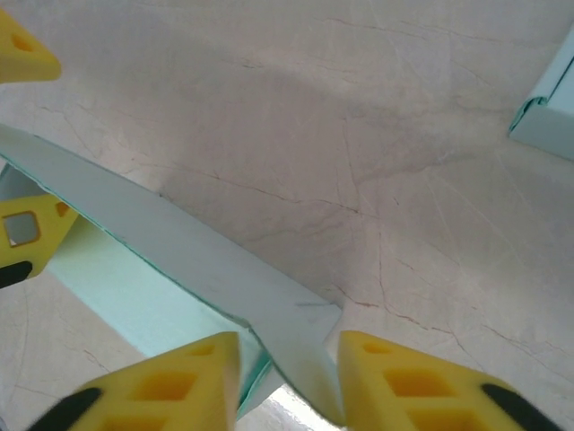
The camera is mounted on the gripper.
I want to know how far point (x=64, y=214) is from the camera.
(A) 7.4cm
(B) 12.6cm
(B) 12.6cm
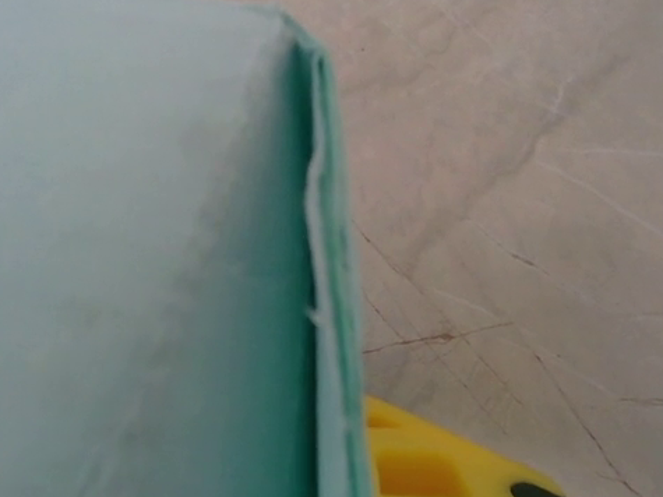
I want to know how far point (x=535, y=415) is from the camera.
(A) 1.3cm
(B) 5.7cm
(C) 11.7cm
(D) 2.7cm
(C) 11.7cm
